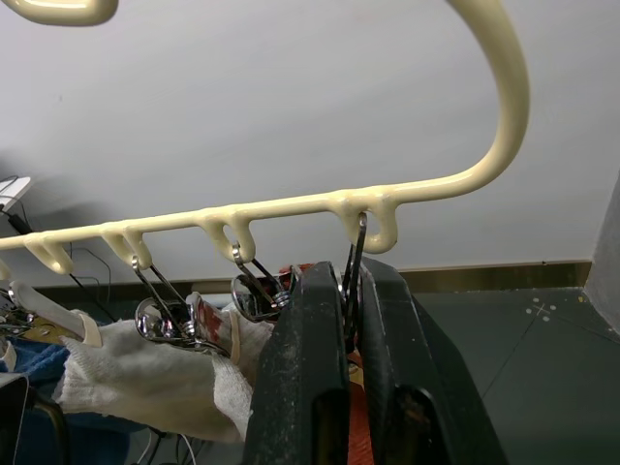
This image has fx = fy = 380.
the point at (311,284) depth estimate:
3.2 inches.
camera depth of the point at (338,312):
2.9 inches.
the point at (363,209)/the point at (523,305) closer to camera:
The point at (363,209).
the point at (507,77) camera range:
3.1 inches.
est. distance the point at (523,305) to the point at (588,291):
6.6 inches.
